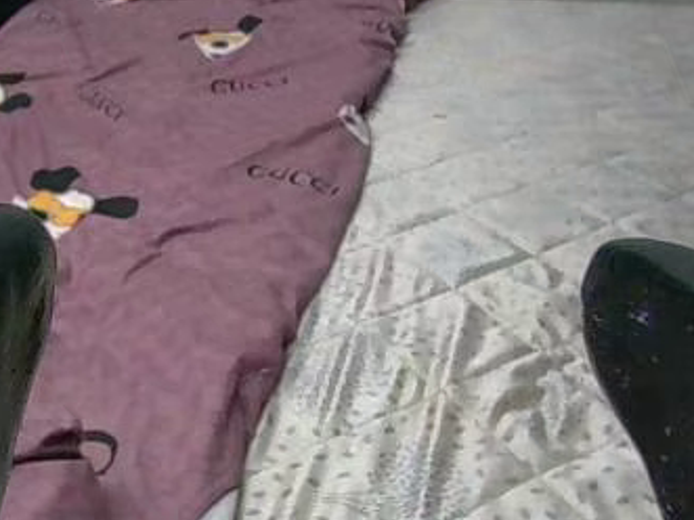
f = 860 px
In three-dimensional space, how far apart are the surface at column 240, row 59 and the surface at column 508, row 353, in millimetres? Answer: Roughly 591 millimetres in a straight line.
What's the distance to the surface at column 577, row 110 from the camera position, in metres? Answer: About 1.017 metres.
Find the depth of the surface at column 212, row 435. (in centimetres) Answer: 53.2 centimetres from the camera.
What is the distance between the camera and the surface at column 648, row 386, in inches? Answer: Close to 3.7 inches.
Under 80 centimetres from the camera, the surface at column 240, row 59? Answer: No.
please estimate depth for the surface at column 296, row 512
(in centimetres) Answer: It's 52.5 centimetres away.
